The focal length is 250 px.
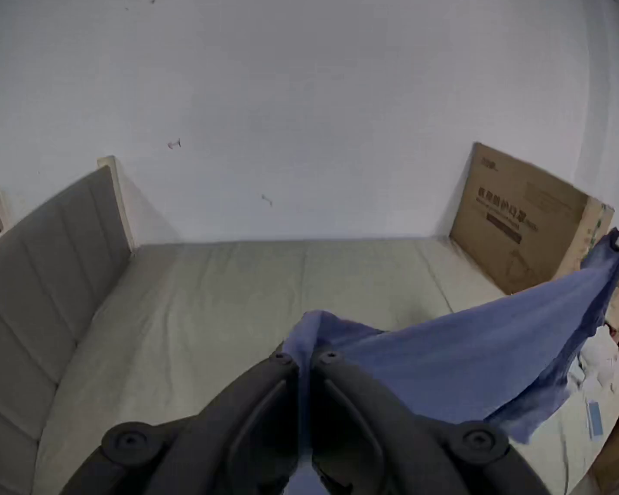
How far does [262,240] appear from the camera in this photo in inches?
38.47

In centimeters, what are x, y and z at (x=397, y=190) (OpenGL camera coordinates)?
(37.2, 23.8, -98.1)

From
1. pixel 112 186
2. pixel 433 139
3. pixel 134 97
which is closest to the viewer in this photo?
pixel 134 97

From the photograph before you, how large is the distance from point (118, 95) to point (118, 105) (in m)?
0.040

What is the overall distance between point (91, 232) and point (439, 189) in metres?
1.370

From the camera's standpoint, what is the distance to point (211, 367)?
1.604 feet

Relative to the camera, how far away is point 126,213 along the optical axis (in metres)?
0.797

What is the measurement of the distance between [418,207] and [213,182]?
87.3 cm

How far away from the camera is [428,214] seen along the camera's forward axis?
1073 millimetres

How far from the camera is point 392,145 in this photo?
2.853 feet

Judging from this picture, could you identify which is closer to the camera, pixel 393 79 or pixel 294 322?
pixel 294 322

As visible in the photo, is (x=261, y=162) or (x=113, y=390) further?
(x=261, y=162)

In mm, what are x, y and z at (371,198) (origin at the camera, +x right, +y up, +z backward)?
(257, 199, -980)

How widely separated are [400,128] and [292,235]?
0.609 metres

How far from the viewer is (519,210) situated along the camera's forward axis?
2.384 feet

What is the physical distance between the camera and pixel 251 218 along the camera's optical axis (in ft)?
3.051

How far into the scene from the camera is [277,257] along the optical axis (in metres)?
0.880

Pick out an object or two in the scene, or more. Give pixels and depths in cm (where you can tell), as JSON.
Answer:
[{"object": "padded headboard", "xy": [21, 279]}, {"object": "olive-covered bed", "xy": [246, 299], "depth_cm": 69.1}, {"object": "cloth", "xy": [304, 352]}]
